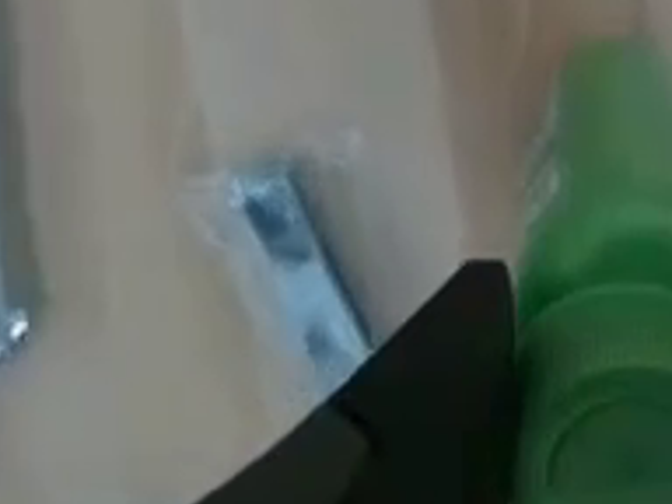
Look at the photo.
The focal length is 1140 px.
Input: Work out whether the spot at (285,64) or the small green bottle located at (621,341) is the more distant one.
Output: the spot at (285,64)
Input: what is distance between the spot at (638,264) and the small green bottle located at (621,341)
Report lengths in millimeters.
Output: 13 mm
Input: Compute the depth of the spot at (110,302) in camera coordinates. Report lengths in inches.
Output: 8.7 in
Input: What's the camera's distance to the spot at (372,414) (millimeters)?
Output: 76 mm
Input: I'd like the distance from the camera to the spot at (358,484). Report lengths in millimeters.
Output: 67 mm
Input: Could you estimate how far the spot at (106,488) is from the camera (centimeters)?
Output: 23.7 cm
